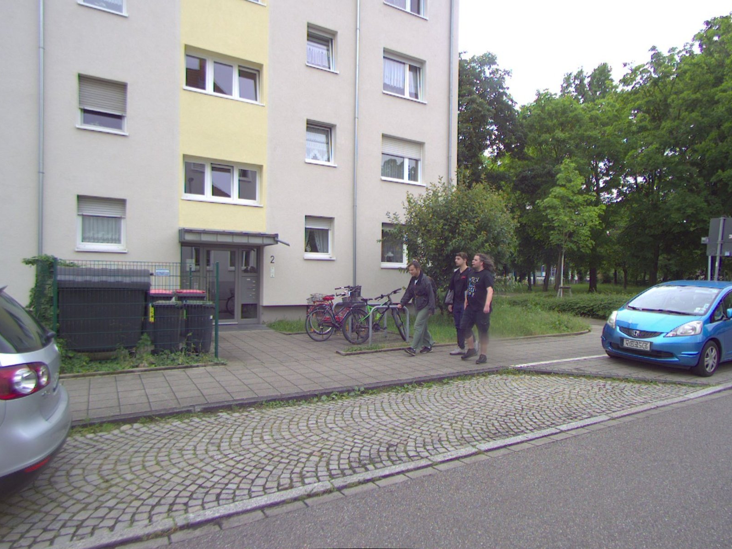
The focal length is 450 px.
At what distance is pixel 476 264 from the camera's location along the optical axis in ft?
25.8

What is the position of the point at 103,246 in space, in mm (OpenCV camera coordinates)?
(-6281, -643, 10786)

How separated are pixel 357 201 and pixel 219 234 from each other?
4.78 metres

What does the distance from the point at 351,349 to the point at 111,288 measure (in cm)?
403

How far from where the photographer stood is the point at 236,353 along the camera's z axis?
7.91 meters

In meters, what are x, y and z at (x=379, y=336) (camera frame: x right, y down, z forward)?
(0.31, 1.32, 10.07)

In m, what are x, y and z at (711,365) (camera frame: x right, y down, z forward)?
(6.16, 1.55, 8.00)

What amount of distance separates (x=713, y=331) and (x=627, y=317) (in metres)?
1.26

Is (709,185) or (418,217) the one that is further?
(709,185)

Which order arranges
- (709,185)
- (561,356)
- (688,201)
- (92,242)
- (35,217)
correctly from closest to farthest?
1. (561,356)
2. (35,217)
3. (92,242)
4. (688,201)
5. (709,185)

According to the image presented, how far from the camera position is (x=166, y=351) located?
7011mm

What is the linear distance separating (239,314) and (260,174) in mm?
4415

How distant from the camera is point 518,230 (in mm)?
37763

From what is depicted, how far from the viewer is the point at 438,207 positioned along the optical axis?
11.4 m

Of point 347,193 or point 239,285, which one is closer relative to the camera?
point 239,285

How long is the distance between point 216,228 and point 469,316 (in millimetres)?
7447

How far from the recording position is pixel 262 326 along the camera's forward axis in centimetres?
1176

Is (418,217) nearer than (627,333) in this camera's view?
No

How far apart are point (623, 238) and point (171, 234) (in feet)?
99.1

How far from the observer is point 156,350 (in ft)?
22.8

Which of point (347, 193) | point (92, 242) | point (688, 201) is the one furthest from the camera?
point (688, 201)

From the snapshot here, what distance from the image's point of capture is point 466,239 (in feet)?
36.4

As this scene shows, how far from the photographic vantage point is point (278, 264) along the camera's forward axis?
12948mm
